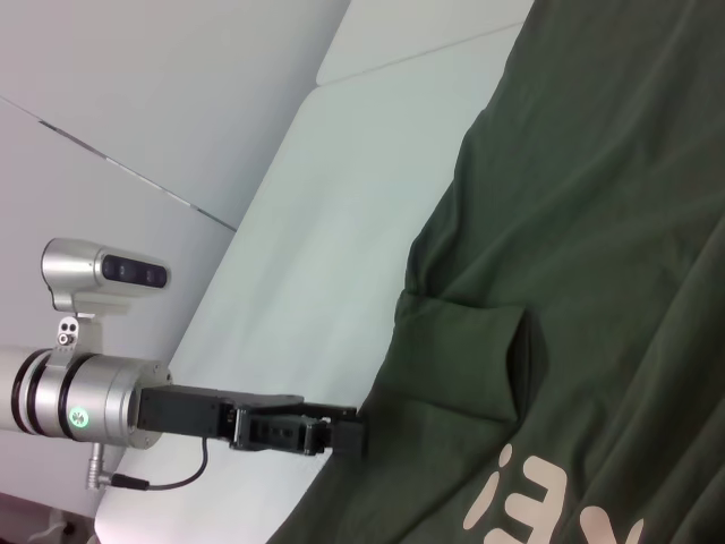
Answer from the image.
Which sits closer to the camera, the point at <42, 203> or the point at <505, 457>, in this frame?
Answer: The point at <505, 457>, I think.
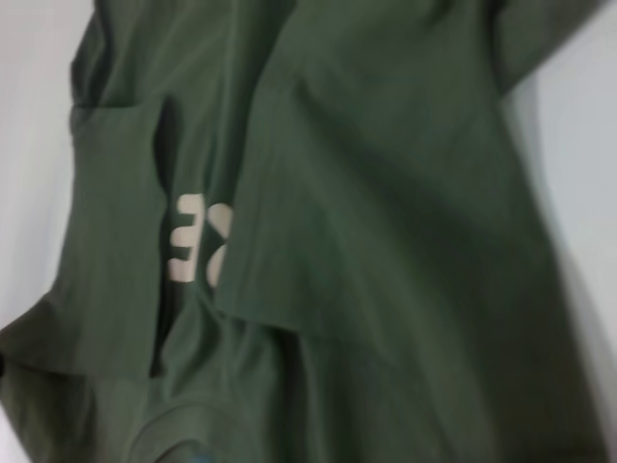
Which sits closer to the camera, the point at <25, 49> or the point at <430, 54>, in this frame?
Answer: The point at <430, 54>, I think.
